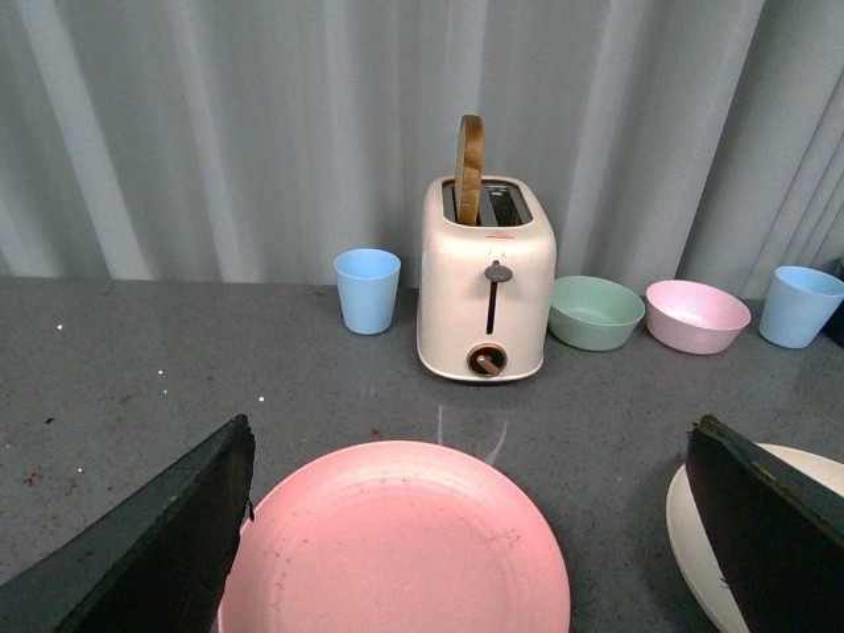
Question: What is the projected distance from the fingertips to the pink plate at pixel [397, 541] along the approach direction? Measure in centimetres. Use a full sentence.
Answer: The axial distance from the jaws to the pink plate at pixel [397, 541] is 18.8 cm.

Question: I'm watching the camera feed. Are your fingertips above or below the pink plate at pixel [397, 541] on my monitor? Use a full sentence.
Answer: The fingertips appear above the pink plate at pixel [397, 541] in the photo.

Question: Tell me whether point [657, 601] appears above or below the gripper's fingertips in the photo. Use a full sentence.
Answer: Point [657, 601] appears below the gripper's fingertips in the photo.

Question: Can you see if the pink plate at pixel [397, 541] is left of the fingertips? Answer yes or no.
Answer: Yes.

